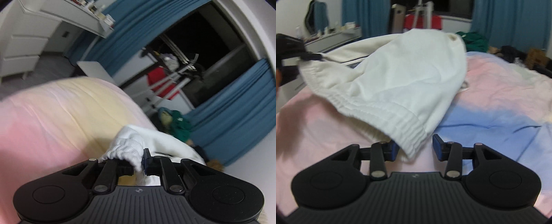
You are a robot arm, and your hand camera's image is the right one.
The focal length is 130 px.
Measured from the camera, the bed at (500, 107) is 10.9 in away.
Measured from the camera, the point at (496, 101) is 11.6 in away.
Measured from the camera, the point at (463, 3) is 50.5 in away.
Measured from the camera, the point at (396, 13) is 33.8 in away.
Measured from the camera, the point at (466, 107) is 11.0 in away.
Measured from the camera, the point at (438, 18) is 44.4 in away.
